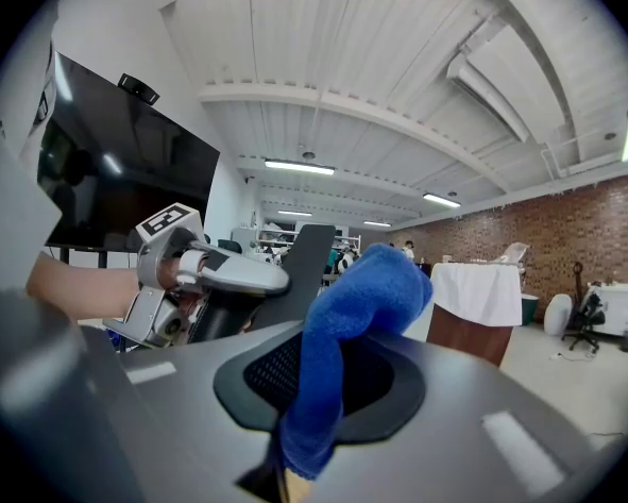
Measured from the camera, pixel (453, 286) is 54.6 cm away.
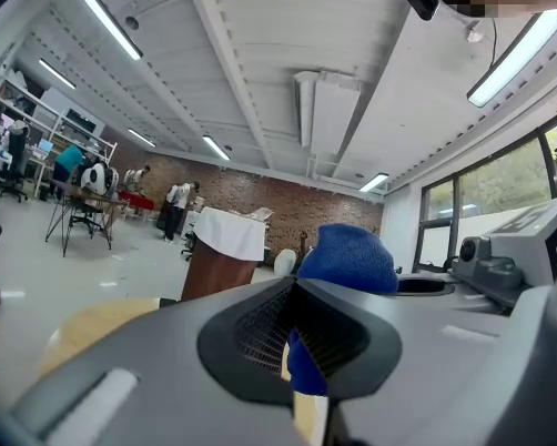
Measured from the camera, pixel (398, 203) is 344.2 cm away.
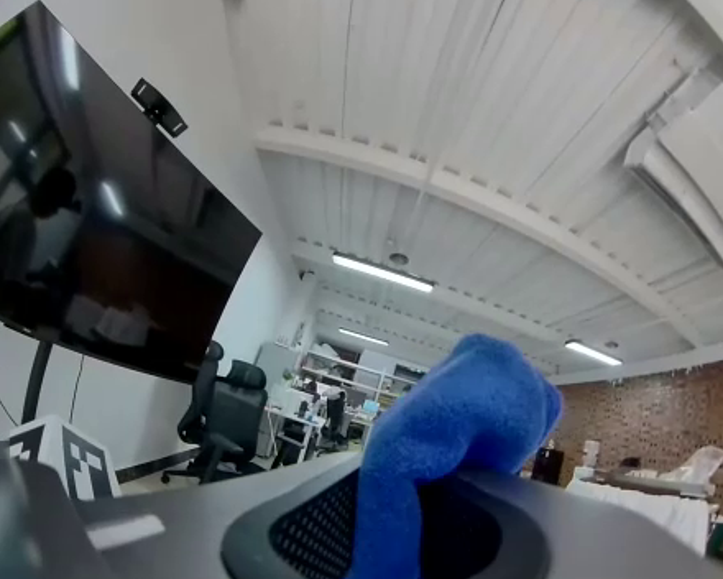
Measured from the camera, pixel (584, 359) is 344.8 cm away.
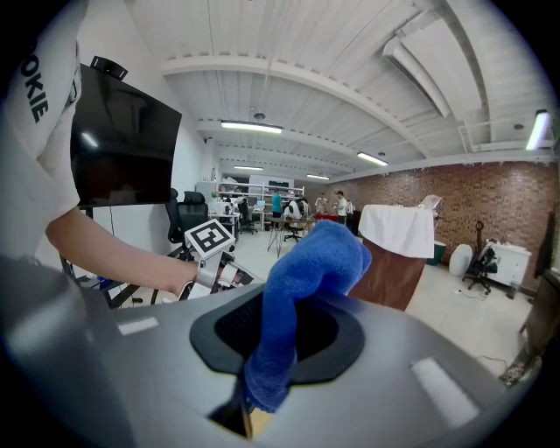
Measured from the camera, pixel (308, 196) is 525.3 cm away.
